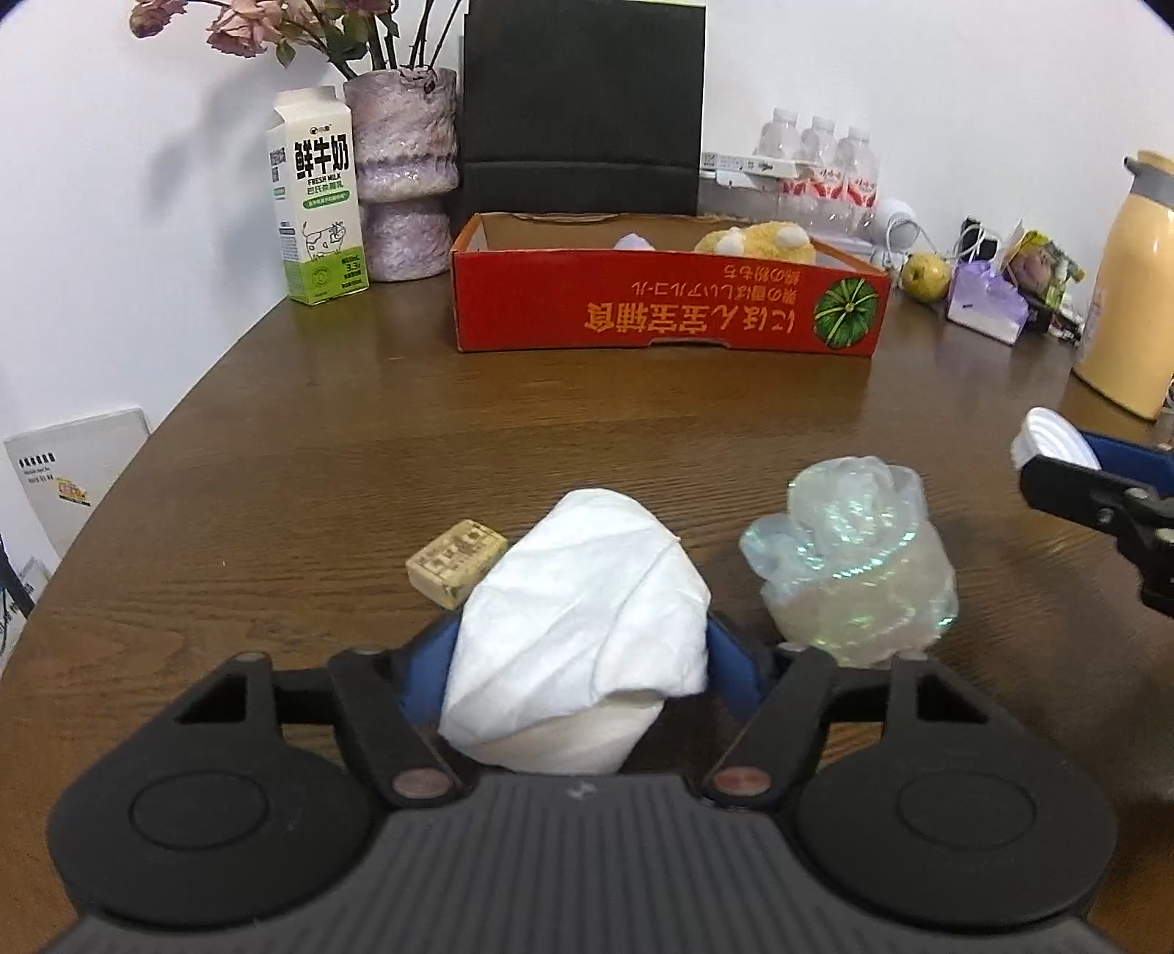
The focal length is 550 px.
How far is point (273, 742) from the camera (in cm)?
6.0
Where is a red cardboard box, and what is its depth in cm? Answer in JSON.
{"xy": [668, 308], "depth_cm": 35.9}
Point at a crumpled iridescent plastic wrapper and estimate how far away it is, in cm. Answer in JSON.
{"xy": [851, 565], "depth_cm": 13.2}
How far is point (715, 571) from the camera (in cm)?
19.9
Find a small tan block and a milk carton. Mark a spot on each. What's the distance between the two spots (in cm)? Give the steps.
Small tan block: at (456, 561), depth ≈ 18.1 cm
Milk carton: at (315, 213), depth ≈ 44.6 cm
Offset in the image plane ≈ 37.0 cm
Depth offset = 44.6 − 18.1 = 26.5 cm
Total distance = √(offset in the image plane² + depth offset²) = √(37.0² + 26.5²) = 45.5 cm
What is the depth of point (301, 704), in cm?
8.5
